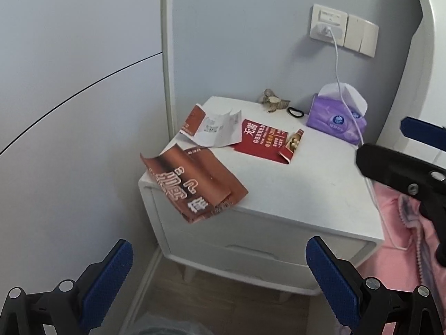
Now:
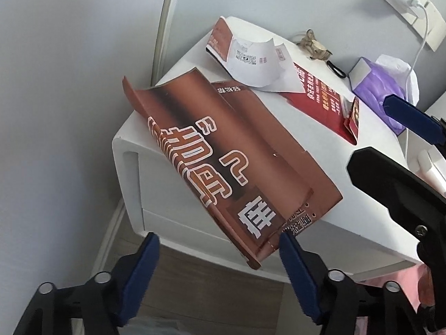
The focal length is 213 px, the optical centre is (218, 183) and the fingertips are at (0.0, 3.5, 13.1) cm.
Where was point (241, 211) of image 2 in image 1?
[189, 203]
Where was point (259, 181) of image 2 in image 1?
[202, 190]
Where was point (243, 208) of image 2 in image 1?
[190, 201]
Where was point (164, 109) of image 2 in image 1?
[160, 166]
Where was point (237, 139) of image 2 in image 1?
[194, 174]
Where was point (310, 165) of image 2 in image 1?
[232, 180]
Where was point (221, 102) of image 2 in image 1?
[188, 158]
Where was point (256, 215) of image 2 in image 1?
[197, 204]
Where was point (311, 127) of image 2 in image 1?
[248, 161]
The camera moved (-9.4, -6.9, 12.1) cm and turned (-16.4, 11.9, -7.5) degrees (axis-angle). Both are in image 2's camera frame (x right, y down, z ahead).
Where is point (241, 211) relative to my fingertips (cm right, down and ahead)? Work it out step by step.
Same point in image 1: (189, 203)
Lens distortion: small
With the camera's turn undone = (189, 203) rotated by (16.4, -11.9, 7.5) degrees = (142, 133)
Parallax in x = 142 - 241 = -99 px
Pixels from centre = 142 - 218 = -76 px
Depth = (focal length * move right - pixels from centre * move ahead) / parallax = (213 * (-9.4) - (-76) * 12.1) / (-99) = (-2002.2 - (-919.6)) / (-99) = -1082.6 / (-99) = 10.9 cm
Right of the camera = (x - centre x) * depth / focal length = (241 - 218) * 10.9 / 213 = 1.2 cm
Down from the camera = (y - centre y) * depth / focal length = (211 - 183) * 10.9 / 213 = 1.4 cm
From the fingertips = (right, down, depth) - fingertips = (1.2, 1.4, 10.9) - (0.0, 3.5, 13.1) = (1.2, -2.1, -2.2) cm
Would closing now pinch that exact spot? no
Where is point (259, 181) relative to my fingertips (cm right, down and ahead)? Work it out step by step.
Same point in image 1: (202, 190)
Lens distortion: small
With the camera's turn undone = (202, 190) rotated by (16.4, -11.9, 7.5) degrees = (158, 121)
Parallax in x = 158 - 259 = -101 px
Pixels from centre = 158 - 218 = -60 px
Depth = (focal length * move right - pixels from centre * move ahead) / parallax = (213 * (-9.4) - (-60) * 12.1) / (-101) = (-2002.2 - (-726)) / (-101) = -1276.2 / (-101) = 12.6 cm
Right of the camera = (x - centre x) * depth / focal length = (259 - 218) * 12.6 / 213 = 2.4 cm
Down from the camera = (y - centre y) * depth / focal length = (181 - 183) * 12.6 / 213 = -0.1 cm
From the fingertips = (right, down, depth) - fingertips = (2.4, -0.1, 12.6) - (0.0, 3.5, 13.1) = (2.4, -3.6, -0.5) cm
Would closing now pinch that exact spot? no
